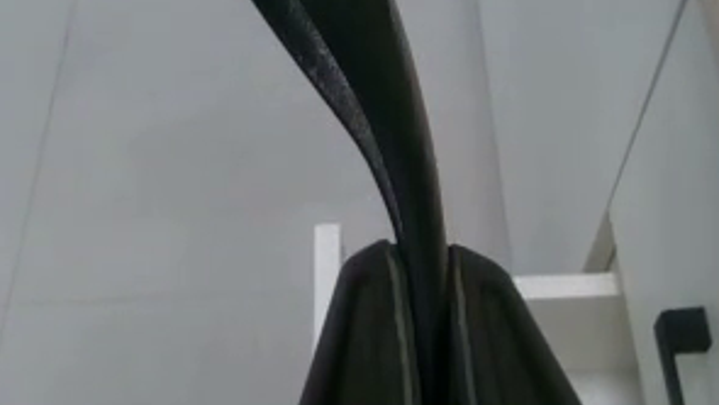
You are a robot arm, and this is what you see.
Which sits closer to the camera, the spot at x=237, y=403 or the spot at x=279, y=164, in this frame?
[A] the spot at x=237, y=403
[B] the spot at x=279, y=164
A
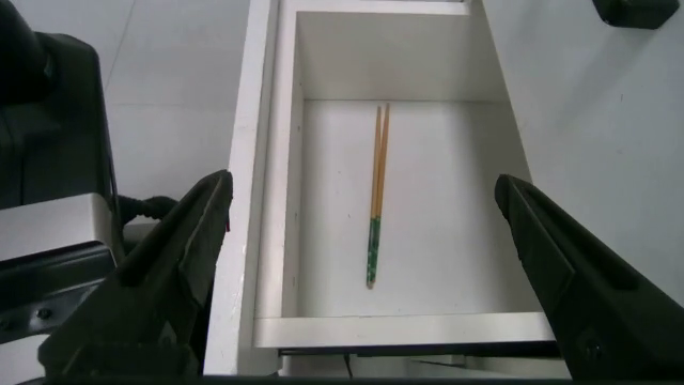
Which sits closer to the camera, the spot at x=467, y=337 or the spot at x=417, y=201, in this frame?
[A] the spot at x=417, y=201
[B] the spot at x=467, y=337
B
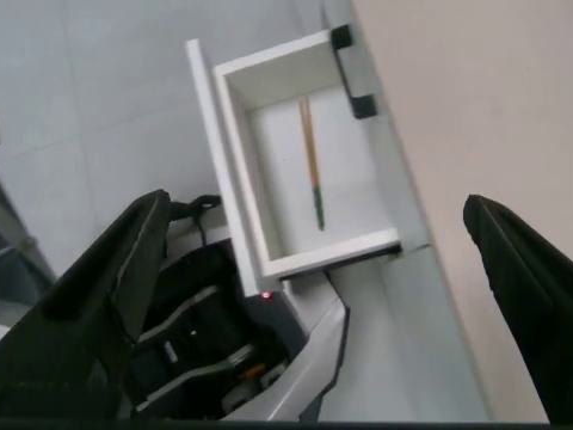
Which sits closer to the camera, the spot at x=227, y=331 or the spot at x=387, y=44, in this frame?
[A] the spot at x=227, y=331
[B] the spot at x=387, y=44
B
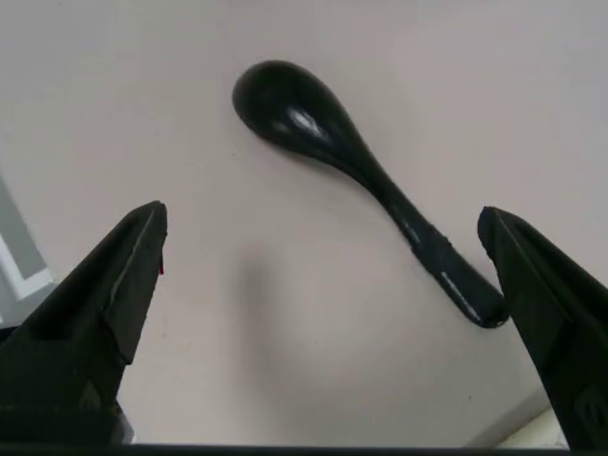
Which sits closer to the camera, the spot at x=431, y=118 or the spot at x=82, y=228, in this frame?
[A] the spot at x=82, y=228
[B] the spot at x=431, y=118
A
